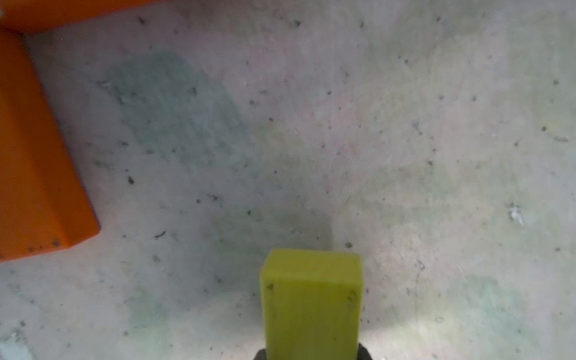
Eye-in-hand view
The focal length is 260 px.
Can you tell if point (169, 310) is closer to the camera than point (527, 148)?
No
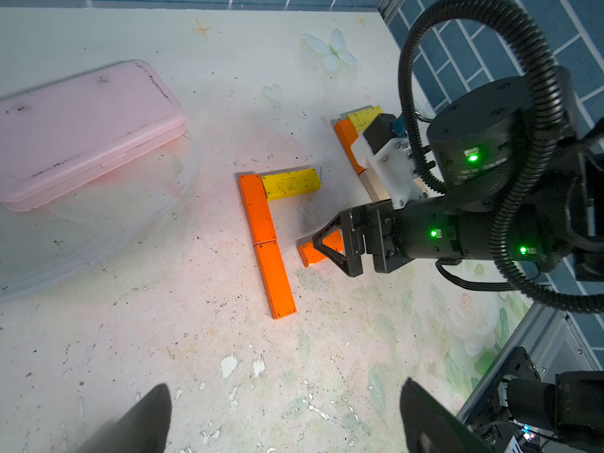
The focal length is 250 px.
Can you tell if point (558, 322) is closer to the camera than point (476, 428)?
No
